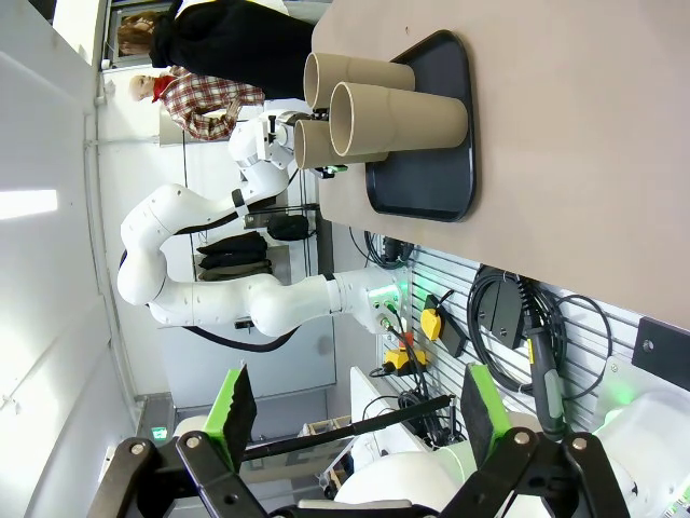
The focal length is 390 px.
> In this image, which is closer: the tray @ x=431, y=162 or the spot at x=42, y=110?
The tray @ x=431, y=162 is closer to the camera.
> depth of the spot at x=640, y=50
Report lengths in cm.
The depth is 21.0 cm.
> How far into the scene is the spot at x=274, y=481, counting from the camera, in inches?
I'd estimate 130.5 in.
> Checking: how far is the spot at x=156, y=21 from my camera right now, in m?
The spot at x=156, y=21 sits about 1.590 m away.
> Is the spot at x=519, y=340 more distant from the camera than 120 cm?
nope
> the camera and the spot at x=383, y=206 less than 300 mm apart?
nope
